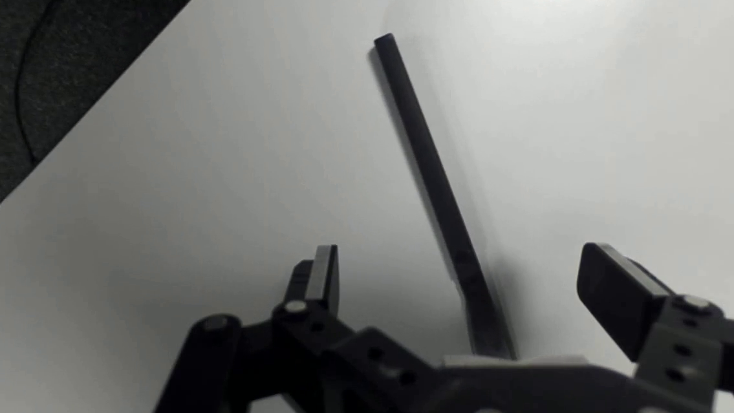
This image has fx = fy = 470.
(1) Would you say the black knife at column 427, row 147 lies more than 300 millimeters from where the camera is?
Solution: no
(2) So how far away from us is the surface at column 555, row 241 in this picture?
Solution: 219 millimeters
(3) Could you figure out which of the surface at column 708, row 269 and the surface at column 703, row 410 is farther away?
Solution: the surface at column 708, row 269
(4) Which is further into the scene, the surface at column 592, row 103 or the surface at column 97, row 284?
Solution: the surface at column 97, row 284
